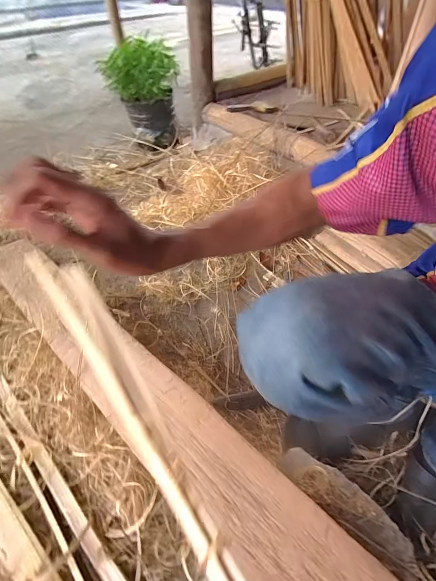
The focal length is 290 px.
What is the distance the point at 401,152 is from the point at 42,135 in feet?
6.290

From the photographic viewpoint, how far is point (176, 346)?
68.4cm

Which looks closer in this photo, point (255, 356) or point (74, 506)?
point (255, 356)

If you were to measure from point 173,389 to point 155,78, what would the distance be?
1.292 meters

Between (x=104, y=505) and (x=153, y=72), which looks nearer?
(x=104, y=505)

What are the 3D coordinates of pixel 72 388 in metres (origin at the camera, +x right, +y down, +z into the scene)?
(-0.272, 0.184, 0.551)

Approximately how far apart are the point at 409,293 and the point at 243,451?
30.8 cm

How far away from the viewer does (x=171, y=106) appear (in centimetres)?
136.6

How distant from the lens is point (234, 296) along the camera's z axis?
781 mm

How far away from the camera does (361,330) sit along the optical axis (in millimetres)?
236

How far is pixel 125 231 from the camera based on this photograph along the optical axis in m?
0.276

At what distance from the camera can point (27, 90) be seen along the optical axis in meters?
2.153

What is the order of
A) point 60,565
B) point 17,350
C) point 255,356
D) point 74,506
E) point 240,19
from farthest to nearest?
point 240,19
point 17,350
point 74,506
point 60,565
point 255,356

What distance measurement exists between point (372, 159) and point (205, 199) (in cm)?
69.8

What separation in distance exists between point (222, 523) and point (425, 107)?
0.462 m

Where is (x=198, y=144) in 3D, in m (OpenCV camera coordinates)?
(-0.081, -0.622, 1.283)

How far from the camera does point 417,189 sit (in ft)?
0.774

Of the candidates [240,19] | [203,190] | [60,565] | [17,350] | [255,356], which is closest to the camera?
[255,356]

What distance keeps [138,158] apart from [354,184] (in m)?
1.292

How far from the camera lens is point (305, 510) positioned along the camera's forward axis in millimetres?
360

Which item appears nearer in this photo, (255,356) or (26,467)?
(255,356)

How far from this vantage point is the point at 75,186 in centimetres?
25.0

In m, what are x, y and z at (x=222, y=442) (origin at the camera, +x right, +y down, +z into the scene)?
(0.007, 0.225, 0.426)
